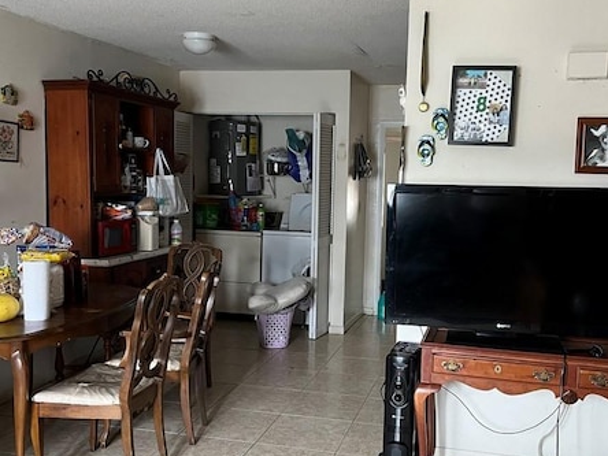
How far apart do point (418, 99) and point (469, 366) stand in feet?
4.26

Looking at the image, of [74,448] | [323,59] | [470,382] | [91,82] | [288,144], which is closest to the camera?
[470,382]

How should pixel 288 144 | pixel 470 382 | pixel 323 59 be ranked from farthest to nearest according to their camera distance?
pixel 288 144
pixel 323 59
pixel 470 382

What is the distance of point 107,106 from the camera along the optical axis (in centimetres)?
418

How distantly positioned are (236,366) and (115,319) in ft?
5.69

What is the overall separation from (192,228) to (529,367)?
4.11 m

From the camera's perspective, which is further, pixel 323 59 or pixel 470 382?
pixel 323 59

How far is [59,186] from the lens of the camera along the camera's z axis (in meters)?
4.08

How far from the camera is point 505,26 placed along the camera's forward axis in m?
2.88

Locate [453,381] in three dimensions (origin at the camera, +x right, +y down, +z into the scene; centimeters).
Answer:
(66, 68, 269)

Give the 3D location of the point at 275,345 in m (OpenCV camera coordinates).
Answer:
(-0.23, 0.99, 5.20)

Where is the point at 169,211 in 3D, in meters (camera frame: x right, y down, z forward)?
(-1.03, -0.13, 4.80)

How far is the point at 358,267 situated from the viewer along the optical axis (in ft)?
20.5

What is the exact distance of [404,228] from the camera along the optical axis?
2.80m

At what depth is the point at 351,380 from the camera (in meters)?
4.39

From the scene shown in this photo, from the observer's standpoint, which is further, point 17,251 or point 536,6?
point 17,251

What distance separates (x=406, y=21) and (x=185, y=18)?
1295 mm

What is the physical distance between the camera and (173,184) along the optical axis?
484 cm

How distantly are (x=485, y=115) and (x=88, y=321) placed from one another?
6.79 feet

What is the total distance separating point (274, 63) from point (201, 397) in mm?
2820

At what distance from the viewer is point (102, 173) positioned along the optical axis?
417 centimetres

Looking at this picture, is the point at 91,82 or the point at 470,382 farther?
the point at 91,82

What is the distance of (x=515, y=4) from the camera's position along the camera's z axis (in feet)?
9.37
